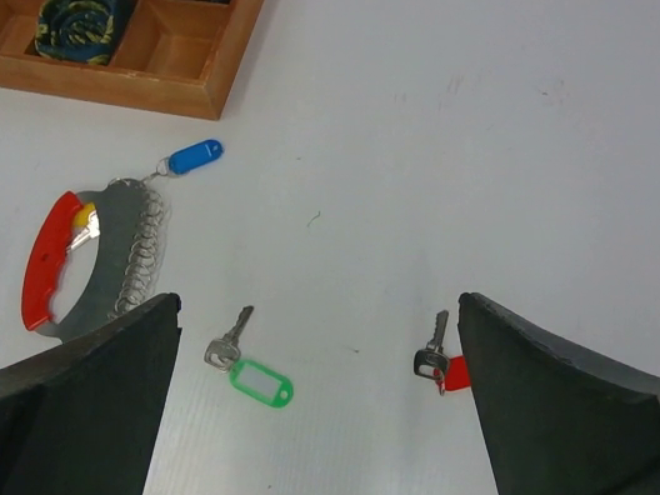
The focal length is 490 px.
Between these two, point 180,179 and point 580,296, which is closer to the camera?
point 580,296

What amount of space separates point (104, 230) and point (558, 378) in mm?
388

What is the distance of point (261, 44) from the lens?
466 millimetres

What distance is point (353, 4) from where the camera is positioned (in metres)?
0.479

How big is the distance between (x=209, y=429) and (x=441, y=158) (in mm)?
279

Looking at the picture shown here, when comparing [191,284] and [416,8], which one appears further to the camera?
[416,8]

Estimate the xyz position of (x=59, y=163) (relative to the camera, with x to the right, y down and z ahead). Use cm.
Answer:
(-24.1, -7.5, 42.9)

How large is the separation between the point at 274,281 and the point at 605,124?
1.014 ft

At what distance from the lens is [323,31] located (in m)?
0.468

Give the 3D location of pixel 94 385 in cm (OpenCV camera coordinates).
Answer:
(-4.5, 2.6, 9.2)

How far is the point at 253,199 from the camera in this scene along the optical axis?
405 millimetres

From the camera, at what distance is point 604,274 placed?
36.7cm

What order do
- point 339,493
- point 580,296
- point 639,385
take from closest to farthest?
1. point 639,385
2. point 339,493
3. point 580,296

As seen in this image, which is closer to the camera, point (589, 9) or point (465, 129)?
point (465, 129)

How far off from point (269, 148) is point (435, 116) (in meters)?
0.147

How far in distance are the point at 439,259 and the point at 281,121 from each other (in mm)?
183

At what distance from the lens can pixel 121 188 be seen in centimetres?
41.2

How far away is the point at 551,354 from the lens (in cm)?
9.5

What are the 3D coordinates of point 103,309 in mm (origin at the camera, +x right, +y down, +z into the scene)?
(-175, 48, 374)

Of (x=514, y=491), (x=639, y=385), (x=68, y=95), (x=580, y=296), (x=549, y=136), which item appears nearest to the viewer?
(x=639, y=385)

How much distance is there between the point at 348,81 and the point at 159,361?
37.1 cm

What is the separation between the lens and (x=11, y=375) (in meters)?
0.083

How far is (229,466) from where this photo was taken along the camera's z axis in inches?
13.05
